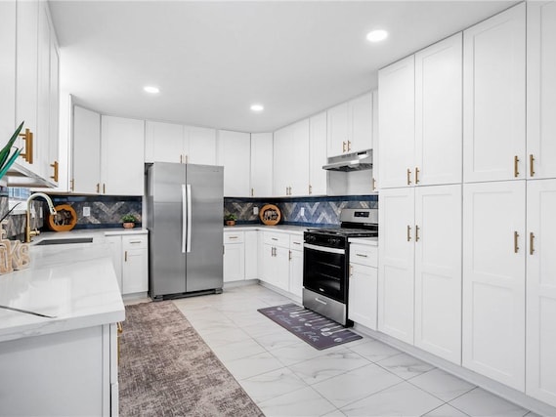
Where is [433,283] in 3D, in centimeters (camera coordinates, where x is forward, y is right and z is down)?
(243, 116, 56)

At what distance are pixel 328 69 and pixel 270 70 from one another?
0.52 m

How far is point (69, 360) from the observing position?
40.6 inches

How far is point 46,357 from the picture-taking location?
1.00m

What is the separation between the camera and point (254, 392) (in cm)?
219

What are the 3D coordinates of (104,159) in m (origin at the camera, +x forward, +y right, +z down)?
(4.38, -2.26, -0.63)

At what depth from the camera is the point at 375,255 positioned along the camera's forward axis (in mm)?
2933

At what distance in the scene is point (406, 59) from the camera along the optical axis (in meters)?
2.66

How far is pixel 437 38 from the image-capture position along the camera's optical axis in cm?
238

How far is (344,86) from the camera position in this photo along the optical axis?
3311mm

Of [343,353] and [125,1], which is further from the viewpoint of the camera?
[343,353]

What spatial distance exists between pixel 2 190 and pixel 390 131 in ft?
10.3

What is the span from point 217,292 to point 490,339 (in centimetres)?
343

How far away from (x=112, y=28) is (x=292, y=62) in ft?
4.46

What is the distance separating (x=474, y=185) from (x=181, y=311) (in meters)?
3.28

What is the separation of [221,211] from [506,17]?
3710mm

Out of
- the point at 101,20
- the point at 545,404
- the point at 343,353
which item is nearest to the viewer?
the point at 545,404

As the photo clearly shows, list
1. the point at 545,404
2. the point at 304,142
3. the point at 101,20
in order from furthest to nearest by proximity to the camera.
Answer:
the point at 304,142 > the point at 101,20 > the point at 545,404

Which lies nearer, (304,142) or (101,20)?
(101,20)

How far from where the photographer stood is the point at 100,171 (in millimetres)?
4364

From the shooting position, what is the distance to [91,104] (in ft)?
13.1

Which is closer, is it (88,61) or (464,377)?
(464,377)

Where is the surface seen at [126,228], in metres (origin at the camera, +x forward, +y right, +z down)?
(4.59, -2.06, 0.27)
